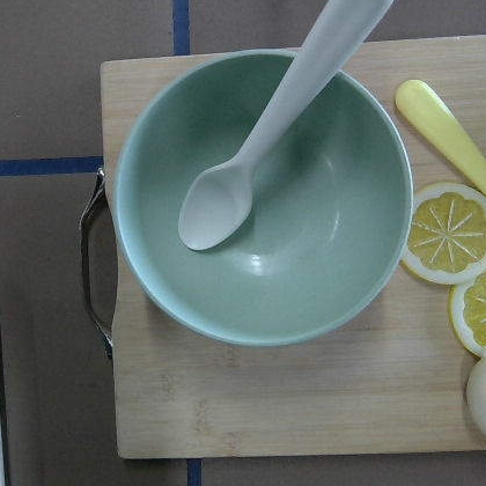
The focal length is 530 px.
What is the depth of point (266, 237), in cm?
29.5
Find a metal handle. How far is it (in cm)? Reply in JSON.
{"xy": [97, 199], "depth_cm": 33.4}
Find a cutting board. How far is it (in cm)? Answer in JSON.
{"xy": [375, 387], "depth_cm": 31.0}
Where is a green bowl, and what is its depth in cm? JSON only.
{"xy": [316, 250], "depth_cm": 28.3}
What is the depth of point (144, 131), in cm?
25.6
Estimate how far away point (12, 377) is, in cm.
33.9
